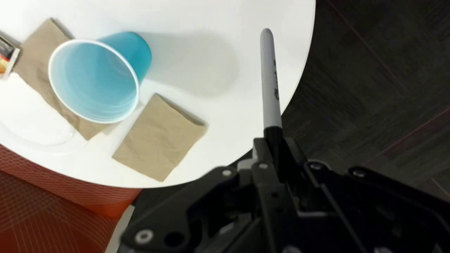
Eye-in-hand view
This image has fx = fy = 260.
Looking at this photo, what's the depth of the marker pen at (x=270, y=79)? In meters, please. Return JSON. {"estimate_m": 0.18}
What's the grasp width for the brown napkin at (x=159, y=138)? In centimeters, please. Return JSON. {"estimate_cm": 11}
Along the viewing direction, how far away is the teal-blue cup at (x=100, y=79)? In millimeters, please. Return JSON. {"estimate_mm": 342}
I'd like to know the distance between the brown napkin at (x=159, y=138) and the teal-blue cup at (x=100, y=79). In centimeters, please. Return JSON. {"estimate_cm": 15}
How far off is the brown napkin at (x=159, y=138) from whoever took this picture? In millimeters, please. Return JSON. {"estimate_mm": 456}
